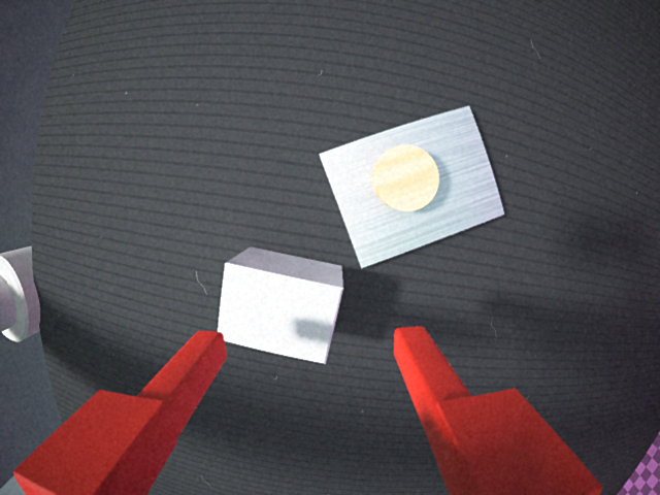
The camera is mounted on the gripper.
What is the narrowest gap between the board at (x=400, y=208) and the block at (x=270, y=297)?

1.1 centimetres.

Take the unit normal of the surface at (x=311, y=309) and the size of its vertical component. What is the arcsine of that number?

90 degrees.

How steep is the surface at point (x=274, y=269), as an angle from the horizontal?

89 degrees.

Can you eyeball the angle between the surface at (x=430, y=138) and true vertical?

90 degrees.

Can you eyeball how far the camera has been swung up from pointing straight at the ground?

10 degrees.

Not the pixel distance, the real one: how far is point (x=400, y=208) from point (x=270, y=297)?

8.4 centimetres.

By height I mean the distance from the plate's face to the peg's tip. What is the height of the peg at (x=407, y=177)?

1.6 centimetres.

